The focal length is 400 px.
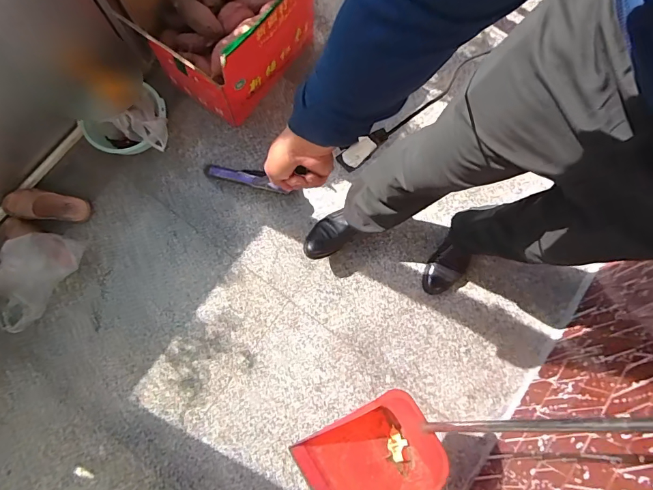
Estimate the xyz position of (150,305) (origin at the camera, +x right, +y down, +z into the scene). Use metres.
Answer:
(-0.539, 0.184, 1.206)

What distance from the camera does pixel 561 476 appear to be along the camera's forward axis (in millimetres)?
880

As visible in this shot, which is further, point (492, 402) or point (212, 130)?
point (212, 130)

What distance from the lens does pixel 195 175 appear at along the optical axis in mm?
1288

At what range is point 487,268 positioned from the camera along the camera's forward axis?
1.29m

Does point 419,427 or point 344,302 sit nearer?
point 419,427

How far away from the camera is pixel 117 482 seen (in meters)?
1.12

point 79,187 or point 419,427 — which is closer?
point 419,427

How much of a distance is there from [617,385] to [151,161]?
54.80 inches

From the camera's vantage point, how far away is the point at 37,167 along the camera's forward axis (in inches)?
49.46

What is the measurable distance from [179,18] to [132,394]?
1.11 m

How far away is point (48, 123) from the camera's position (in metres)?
1.23

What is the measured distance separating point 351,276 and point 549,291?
0.62 m

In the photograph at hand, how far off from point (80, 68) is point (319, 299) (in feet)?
3.32

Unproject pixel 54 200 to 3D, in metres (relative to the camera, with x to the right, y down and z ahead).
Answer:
(-0.839, -0.138, 1.201)

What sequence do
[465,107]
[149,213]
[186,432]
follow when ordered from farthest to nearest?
1. [149,213]
2. [186,432]
3. [465,107]

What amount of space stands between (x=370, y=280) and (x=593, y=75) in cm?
85.0

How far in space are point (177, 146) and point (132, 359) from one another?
26.69 inches

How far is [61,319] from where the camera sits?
1.18 metres

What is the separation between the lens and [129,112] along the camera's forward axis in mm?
1168

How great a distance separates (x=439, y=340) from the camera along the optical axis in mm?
1219

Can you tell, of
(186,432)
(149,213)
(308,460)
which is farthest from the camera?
(149,213)

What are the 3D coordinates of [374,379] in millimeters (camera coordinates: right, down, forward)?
(142, 397, 1190)
